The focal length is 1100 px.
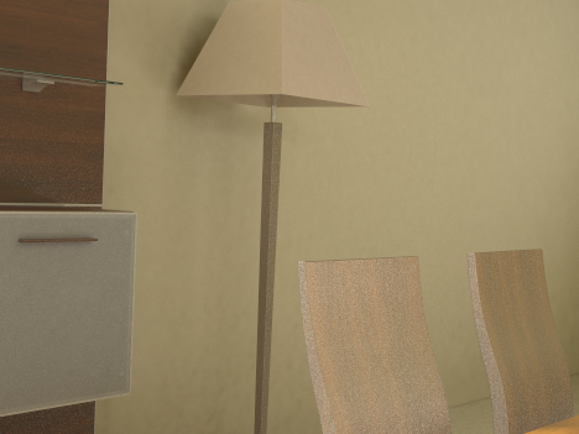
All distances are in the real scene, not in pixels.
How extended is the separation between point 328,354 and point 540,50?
4.73 metres

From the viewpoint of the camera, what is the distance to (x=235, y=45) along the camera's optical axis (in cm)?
387

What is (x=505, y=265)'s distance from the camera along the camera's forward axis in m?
2.43

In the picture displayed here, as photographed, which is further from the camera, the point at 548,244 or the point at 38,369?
the point at 548,244

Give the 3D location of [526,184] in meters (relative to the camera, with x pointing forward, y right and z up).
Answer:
(6.20, 1.36, 0.18)

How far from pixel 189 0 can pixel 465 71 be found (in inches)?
78.5

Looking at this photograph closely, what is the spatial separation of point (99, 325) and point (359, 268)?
1.53 m

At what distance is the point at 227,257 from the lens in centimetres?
431

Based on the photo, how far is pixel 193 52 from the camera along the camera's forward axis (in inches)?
162

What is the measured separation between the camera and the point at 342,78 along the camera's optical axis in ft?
12.9

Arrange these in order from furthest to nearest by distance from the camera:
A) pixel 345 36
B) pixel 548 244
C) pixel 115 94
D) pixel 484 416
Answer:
1. pixel 548 244
2. pixel 484 416
3. pixel 345 36
4. pixel 115 94

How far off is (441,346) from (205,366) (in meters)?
1.73

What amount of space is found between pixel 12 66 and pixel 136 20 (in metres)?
0.58

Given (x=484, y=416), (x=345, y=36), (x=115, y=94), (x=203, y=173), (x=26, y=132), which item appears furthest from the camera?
(x=484, y=416)

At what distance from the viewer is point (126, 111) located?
3.87m

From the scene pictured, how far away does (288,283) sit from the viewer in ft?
15.1

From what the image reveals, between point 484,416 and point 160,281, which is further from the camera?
point 484,416

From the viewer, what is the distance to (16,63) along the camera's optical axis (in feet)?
11.4

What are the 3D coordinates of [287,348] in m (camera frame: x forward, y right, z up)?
(4.62, -0.01, -0.55)

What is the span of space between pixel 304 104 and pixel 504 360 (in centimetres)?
208

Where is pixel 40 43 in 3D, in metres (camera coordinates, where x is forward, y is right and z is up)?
(3.53, -0.78, 0.55)

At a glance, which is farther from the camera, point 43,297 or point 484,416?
point 484,416

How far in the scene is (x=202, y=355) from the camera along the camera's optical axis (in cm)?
423
